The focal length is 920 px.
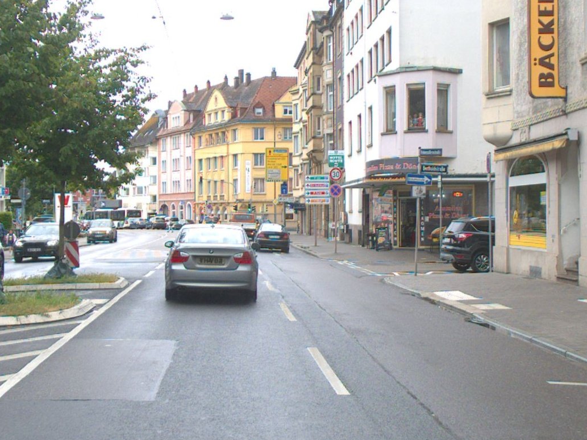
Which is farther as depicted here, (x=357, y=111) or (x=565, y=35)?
(x=357, y=111)

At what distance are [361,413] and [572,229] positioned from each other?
15197 millimetres

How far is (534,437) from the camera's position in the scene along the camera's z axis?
670 cm

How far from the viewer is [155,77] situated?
2014cm

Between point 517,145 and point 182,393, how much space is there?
17.1 meters

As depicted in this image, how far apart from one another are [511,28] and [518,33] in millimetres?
566

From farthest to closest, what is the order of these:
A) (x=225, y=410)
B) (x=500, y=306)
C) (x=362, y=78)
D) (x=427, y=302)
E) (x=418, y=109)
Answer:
1. (x=362, y=78)
2. (x=418, y=109)
3. (x=427, y=302)
4. (x=500, y=306)
5. (x=225, y=410)

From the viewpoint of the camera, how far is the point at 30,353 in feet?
33.8

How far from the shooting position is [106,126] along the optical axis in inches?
768

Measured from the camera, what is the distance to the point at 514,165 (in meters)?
24.9

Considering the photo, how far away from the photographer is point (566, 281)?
820 inches

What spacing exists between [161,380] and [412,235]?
124ft

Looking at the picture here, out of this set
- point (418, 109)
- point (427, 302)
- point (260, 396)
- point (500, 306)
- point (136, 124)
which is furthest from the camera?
point (418, 109)

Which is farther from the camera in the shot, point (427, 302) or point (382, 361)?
point (427, 302)

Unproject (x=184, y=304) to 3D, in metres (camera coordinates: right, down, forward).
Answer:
(-1.95, 1.45, 16.41)

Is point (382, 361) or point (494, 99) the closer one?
point (382, 361)

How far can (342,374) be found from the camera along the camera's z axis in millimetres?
9229

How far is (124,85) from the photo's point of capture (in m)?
19.9

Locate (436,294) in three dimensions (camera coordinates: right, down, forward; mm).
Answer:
(3073, 1533, 20023)

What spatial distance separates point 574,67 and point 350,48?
35.8m

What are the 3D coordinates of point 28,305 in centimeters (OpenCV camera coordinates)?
(-402, 125, 1379)

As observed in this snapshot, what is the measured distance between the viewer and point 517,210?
24.5 m

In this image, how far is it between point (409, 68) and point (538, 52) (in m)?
19.5
